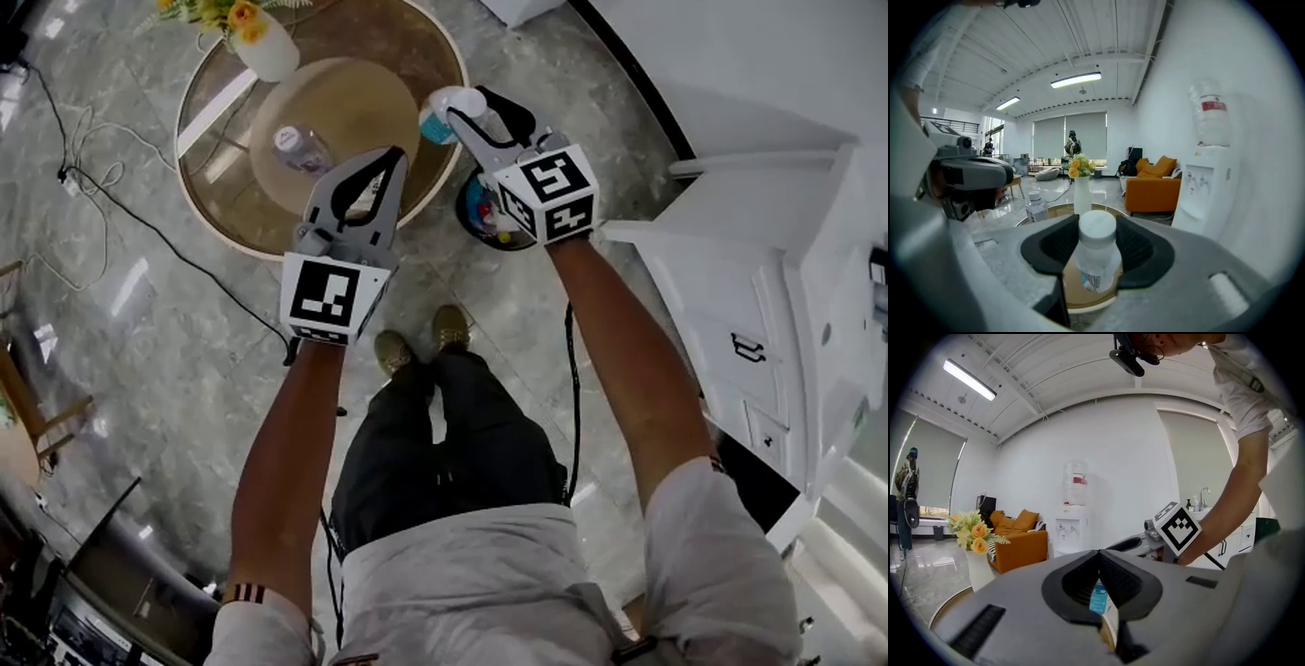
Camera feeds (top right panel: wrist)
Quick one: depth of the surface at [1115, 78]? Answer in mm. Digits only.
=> 2136
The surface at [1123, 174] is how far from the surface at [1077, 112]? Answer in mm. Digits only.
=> 3134
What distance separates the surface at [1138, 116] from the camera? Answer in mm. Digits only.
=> 3034
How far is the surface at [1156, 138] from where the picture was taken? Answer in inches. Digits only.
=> 67.1
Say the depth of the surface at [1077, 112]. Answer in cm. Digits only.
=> 364.2
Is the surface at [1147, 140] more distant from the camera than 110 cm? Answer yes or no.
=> Yes
